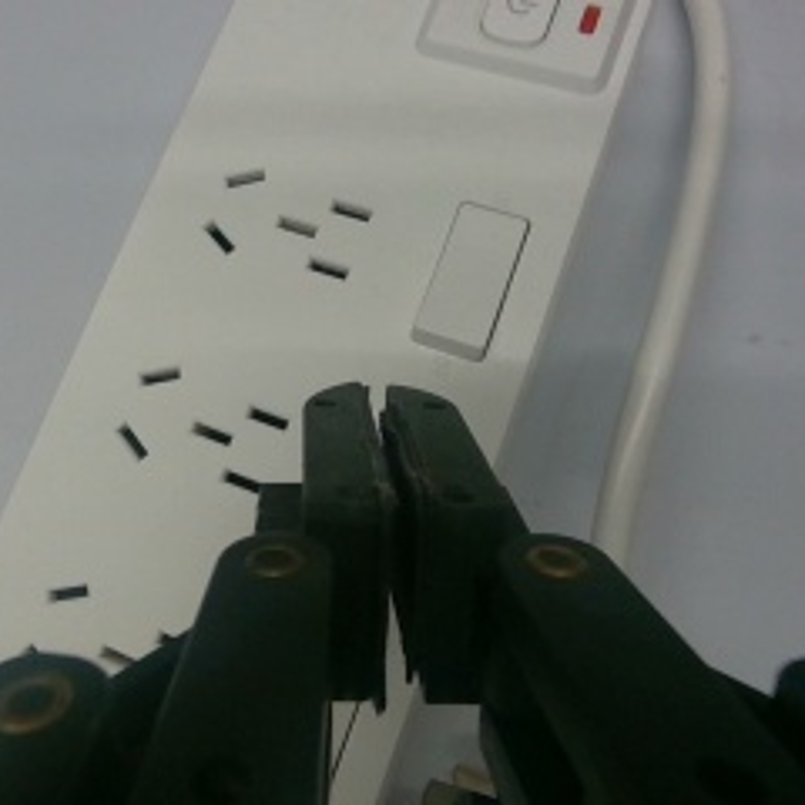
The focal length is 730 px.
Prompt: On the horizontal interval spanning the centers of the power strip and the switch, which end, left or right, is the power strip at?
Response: Left.

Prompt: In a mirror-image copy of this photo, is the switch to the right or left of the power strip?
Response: Left.

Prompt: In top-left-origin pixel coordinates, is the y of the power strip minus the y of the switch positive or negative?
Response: Positive.

